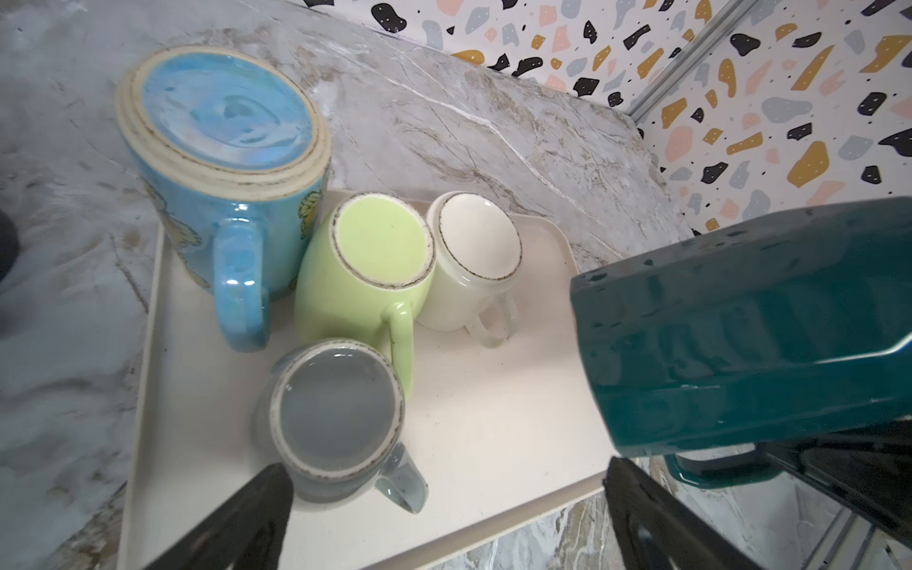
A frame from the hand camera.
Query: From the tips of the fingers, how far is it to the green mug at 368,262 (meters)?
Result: My estimate: 0.099 m.
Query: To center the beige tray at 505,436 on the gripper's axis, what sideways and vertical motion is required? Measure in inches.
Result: Move the gripper 1.8 in right and 5.1 in down.
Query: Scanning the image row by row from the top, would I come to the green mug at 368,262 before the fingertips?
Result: Yes.
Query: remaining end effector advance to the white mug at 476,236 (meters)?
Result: 0.159 m in the pointing direction.
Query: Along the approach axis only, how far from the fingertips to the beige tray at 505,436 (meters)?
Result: Looks like 0.127 m.
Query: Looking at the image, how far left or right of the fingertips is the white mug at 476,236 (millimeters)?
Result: 18 mm right.
